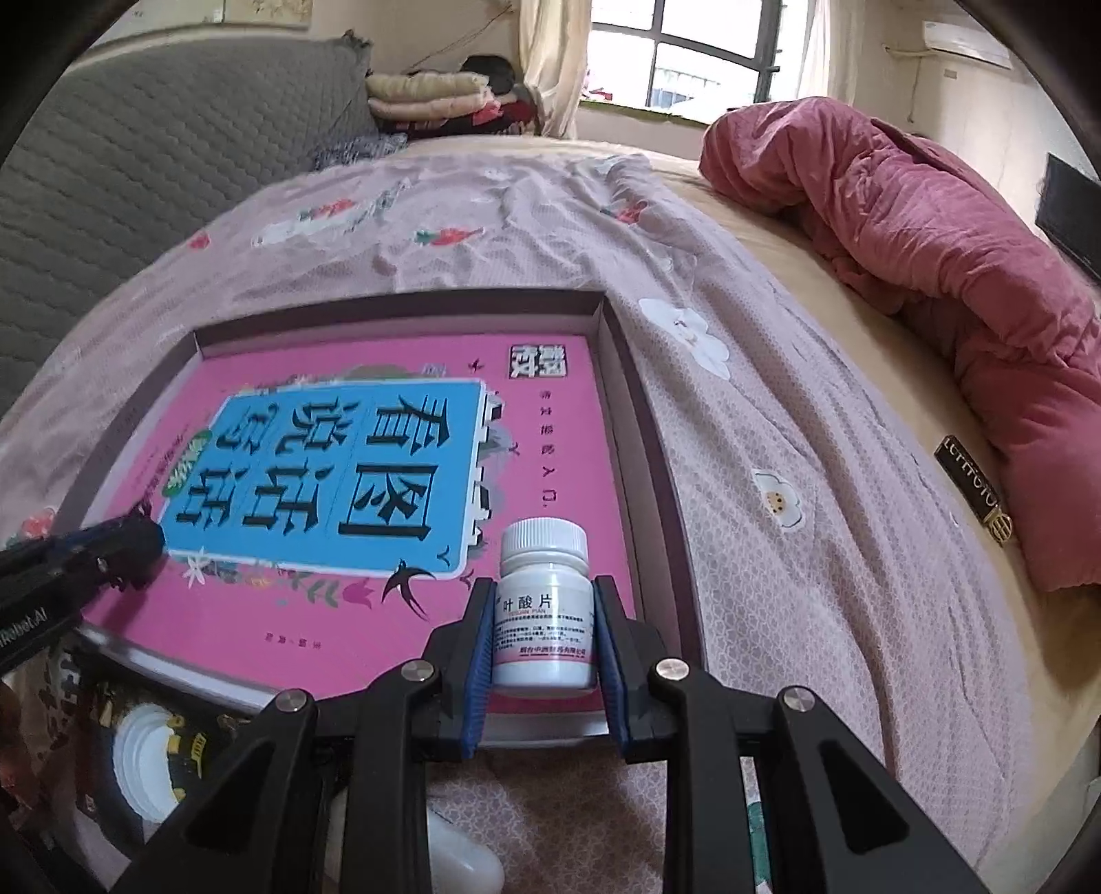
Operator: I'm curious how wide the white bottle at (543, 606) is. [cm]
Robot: Somewhere near 2.5 centimeters.
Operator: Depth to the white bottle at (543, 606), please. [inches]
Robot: Maybe 3.9 inches.
